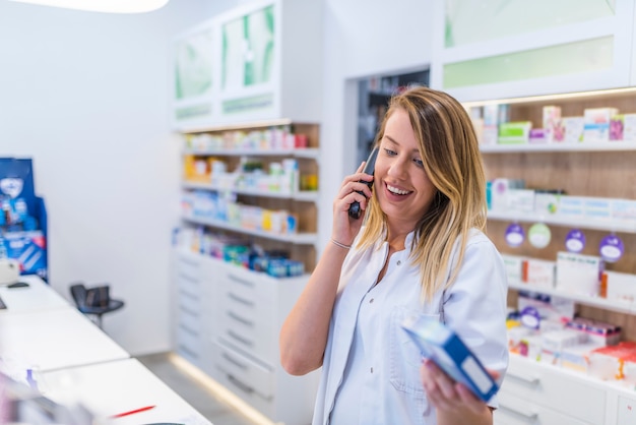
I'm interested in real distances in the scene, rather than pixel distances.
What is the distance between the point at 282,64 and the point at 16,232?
84.9 inches

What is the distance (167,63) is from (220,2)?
0.74m

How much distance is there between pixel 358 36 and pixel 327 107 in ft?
1.71

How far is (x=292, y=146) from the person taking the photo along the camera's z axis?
3.93m

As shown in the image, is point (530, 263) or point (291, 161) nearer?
point (530, 263)

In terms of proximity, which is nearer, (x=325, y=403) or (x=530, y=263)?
(x=325, y=403)

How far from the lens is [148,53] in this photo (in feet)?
16.8

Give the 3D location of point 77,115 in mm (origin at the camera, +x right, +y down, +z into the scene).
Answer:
(-2019, -815, 4816)

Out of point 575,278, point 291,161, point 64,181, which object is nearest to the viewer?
point 575,278

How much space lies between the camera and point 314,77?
389 centimetres

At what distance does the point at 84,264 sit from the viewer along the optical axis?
496cm

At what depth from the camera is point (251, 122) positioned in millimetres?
4195

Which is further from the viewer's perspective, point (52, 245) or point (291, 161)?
point (52, 245)

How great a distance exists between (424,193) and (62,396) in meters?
1.27

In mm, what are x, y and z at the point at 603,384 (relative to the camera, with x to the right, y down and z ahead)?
(1128, 679, 2260)

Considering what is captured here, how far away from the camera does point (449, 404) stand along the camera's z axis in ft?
3.45

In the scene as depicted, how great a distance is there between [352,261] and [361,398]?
385 mm

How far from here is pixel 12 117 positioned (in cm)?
452

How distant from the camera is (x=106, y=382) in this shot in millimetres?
1979

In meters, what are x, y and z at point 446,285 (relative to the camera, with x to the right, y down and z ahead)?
(0.30, 0.17, 1.34)

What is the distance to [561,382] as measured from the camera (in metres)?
2.39

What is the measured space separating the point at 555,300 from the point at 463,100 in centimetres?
108

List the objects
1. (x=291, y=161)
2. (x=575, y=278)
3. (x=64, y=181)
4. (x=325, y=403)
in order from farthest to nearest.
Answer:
(x=64, y=181)
(x=291, y=161)
(x=575, y=278)
(x=325, y=403)
